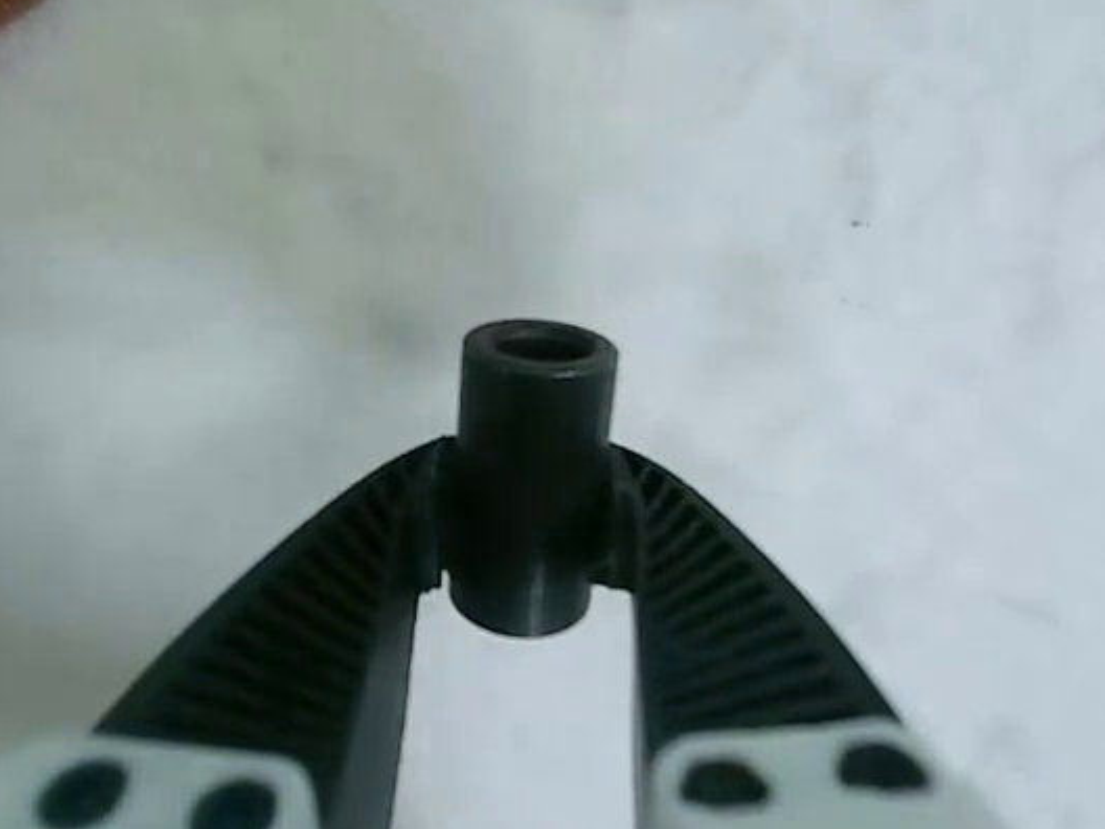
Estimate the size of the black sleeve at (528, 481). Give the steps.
True size: about 4.1 cm
Edges: (525, 320), (531, 636)
Size in pixels = sqrt((531 - 525)^2 + (636 - 320)^2) = 316 px
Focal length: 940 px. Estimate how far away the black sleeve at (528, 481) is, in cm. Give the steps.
Depth = focal length * true size / size in pixels = 940 * 4.1 / 316 = 12.2 cm
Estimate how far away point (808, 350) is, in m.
0.148
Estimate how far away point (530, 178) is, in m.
0.140
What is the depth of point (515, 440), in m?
0.114
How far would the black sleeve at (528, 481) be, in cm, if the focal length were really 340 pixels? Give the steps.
Depth = focal length * true size / size in pixels = 340 * 4.1 / 316 = 4.4 cm
